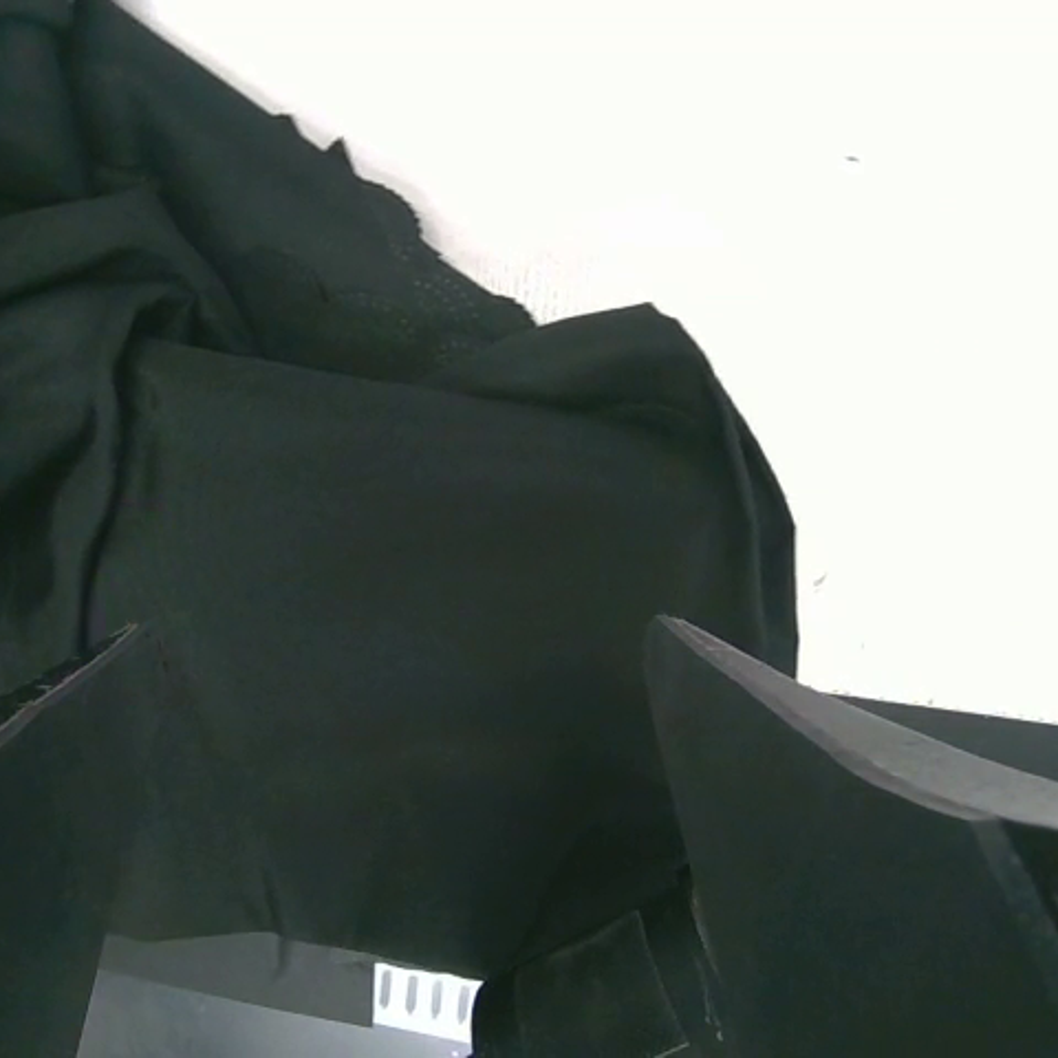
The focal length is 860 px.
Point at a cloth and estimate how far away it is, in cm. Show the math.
Position in the image: (397, 516)
Edge pixels: (247, 929), (284, 119)
Apparent span = sqrt((284 - 247)^2 + (929 - 119)^2) = 811 px
Real span ≈ 31.8 cm
Depth = focal length * real span / apparent span = 860 * 31.8 / 811 = 33.7 cm
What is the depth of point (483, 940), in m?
0.335
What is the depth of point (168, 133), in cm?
31.6
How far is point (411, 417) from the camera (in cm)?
31.4
